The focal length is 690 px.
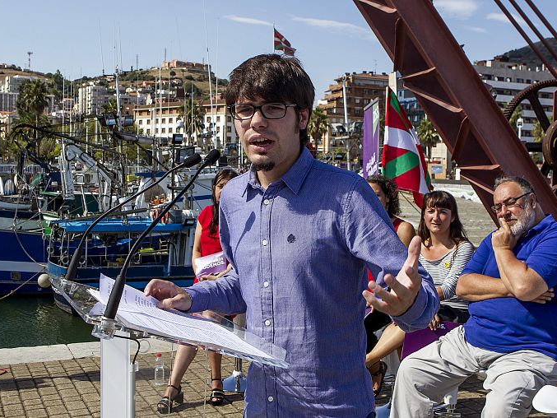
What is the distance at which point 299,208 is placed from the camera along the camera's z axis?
2191 millimetres

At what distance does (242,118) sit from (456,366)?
2.55 meters

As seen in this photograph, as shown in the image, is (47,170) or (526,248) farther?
(47,170)

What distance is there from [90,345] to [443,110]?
13.9ft

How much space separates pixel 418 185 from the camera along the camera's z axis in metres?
7.91

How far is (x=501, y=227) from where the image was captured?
415 centimetres

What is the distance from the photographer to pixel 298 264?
2156 millimetres

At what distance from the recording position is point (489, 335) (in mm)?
4057

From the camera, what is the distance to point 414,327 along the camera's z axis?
201cm

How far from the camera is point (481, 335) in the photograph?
411 centimetres

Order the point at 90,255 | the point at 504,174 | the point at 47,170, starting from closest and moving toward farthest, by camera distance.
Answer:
the point at 504,174, the point at 90,255, the point at 47,170

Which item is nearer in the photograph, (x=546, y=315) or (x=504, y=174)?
(x=546, y=315)

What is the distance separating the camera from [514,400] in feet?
12.1

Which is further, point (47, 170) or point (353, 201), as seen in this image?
point (47, 170)

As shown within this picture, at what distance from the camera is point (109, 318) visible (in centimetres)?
197

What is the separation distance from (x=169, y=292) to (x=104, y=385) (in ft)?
1.83

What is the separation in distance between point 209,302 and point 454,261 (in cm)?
320

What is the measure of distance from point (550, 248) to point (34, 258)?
19.9m

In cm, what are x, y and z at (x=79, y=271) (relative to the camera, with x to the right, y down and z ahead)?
(-502, 159, 1743)

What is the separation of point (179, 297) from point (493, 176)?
479 cm

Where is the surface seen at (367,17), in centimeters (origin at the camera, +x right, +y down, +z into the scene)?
(84, -181, 661)

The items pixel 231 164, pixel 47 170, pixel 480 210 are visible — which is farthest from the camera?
pixel 480 210

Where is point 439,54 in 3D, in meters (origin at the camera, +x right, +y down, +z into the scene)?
(1.45, -1.39, 6.28)
